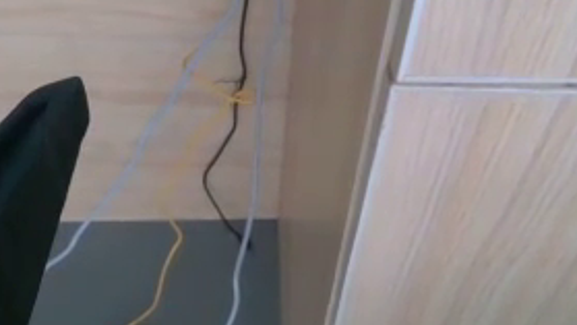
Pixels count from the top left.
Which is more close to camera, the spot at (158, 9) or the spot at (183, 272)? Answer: spot at (158, 9)
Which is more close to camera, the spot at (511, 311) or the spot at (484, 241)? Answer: spot at (484, 241)
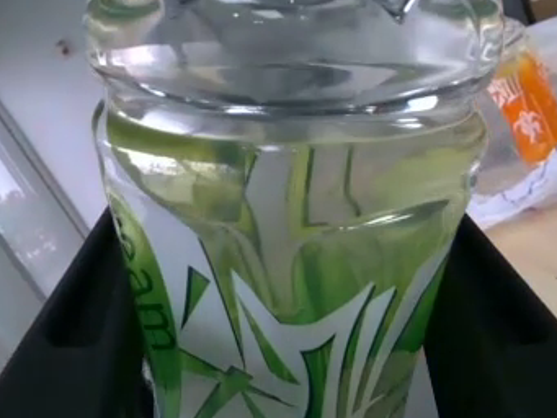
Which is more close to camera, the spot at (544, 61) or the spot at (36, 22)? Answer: spot at (544, 61)
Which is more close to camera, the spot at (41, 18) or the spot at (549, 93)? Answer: spot at (549, 93)
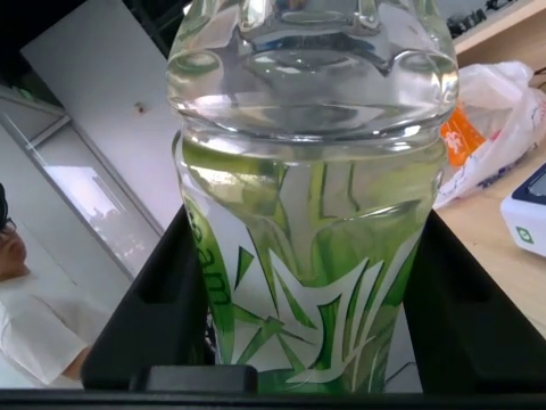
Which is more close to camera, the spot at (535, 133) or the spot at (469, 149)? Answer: spot at (535, 133)
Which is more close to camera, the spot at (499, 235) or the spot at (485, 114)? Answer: spot at (499, 235)
